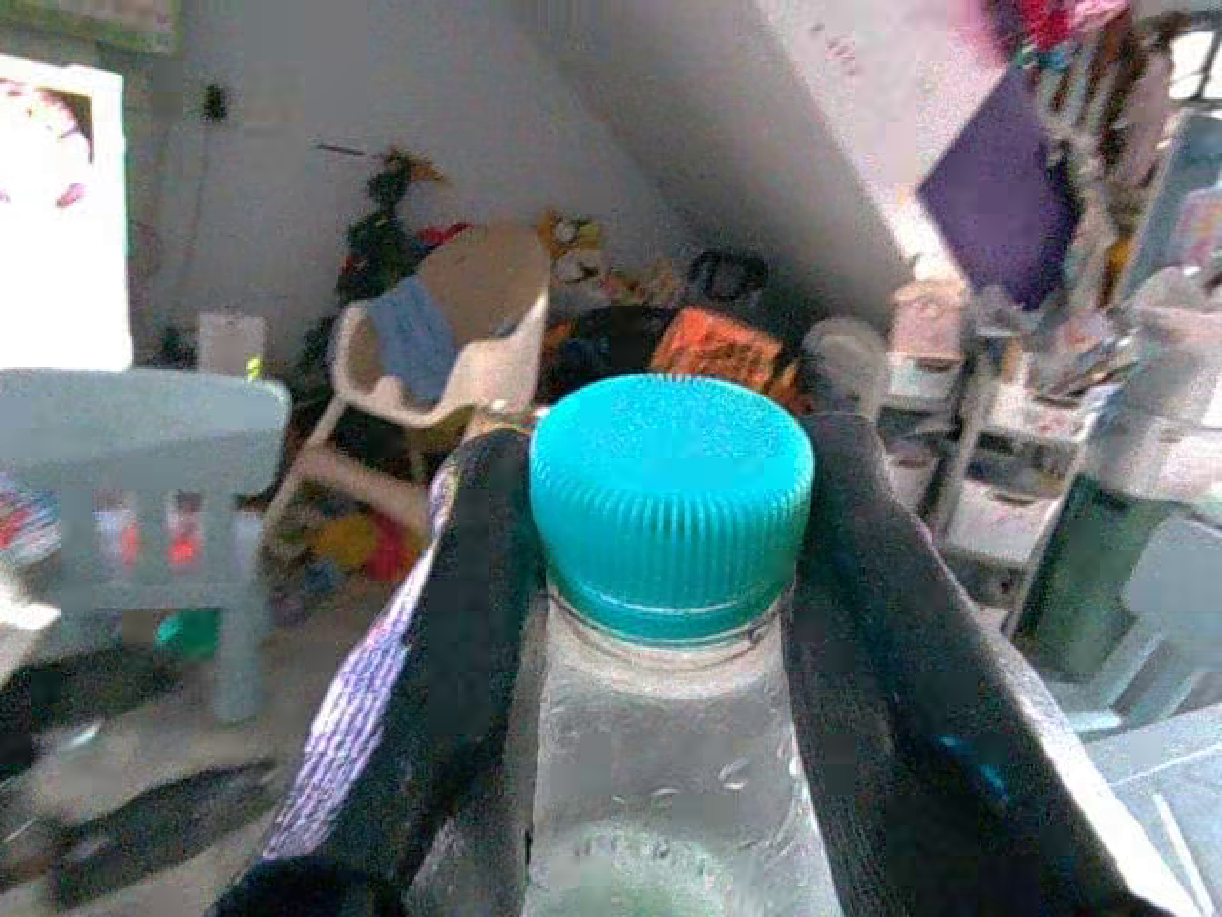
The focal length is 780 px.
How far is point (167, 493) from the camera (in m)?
1.100
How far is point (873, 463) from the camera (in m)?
0.084
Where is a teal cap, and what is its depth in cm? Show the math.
Pixel: (669, 501)
Edges: (531, 510), (808, 510)
Span in pixels = 808 - 531 = 277 px
True span ~ 2.8 cm
Depth = focal length * true span / span in pixels = 780 * 2.8 / 277 = 7.9 cm
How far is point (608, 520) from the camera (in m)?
0.073
